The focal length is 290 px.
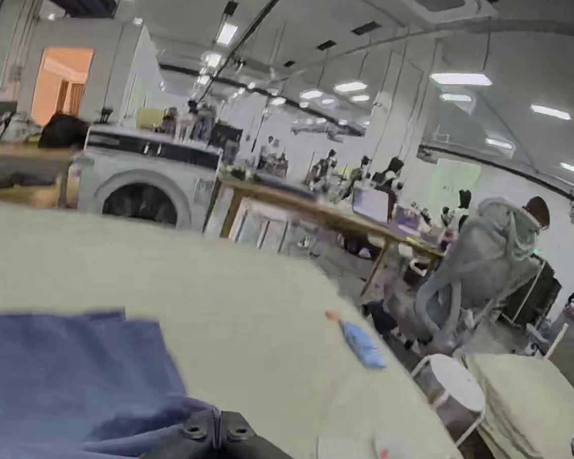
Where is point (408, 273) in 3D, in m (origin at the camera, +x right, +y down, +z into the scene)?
(1.778, 0.547, 3.996)

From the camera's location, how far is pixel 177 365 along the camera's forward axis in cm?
35.5

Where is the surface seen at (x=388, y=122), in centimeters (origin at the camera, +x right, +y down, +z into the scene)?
(231.2, -242.1, 614.5)

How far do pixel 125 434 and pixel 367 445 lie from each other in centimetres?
33.6

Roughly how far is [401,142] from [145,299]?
22.548 ft

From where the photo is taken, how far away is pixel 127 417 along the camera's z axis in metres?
0.225

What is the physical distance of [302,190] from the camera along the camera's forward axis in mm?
1436

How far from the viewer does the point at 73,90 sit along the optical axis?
4.690 metres

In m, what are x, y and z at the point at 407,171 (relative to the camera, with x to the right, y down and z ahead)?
(2.780, -1.400, 6.395)

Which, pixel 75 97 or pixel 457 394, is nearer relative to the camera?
pixel 457 394

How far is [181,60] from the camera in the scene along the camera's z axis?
686.5cm

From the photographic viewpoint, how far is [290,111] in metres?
7.949

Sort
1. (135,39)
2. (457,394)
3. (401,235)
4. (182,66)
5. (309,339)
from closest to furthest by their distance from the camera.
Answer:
(309,339), (457,394), (401,235), (135,39), (182,66)

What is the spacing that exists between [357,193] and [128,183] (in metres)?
1.339

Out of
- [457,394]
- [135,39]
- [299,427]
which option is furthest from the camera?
[135,39]

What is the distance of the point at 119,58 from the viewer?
4.605 meters

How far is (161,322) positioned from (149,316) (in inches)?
1.04

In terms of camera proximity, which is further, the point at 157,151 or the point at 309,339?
the point at 157,151

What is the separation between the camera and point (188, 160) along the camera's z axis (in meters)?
1.182

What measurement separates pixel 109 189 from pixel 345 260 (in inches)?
122.47

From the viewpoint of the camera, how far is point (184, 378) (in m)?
0.338

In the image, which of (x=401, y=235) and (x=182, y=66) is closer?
(x=401, y=235)

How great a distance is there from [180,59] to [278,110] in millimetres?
3013
